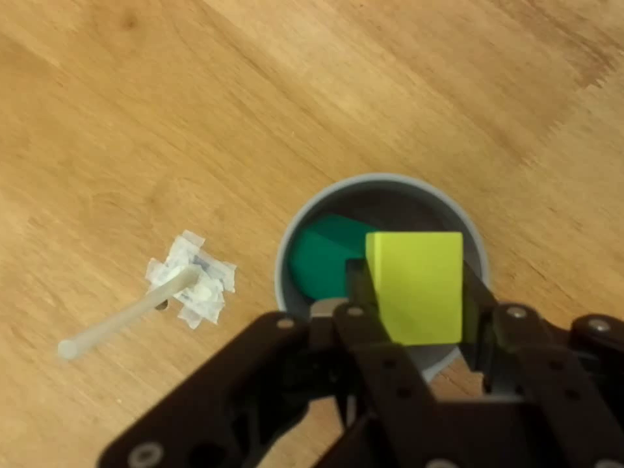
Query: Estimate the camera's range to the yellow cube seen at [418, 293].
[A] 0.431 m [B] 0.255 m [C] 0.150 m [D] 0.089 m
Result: C
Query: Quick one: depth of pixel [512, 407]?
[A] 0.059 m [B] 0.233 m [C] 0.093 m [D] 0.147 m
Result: C
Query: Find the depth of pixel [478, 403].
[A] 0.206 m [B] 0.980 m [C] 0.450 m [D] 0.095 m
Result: D
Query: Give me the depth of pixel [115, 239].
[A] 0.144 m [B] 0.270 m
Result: B
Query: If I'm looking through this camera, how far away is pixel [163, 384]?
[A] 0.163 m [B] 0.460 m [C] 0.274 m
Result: C
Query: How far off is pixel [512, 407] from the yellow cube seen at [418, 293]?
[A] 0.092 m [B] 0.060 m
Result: B
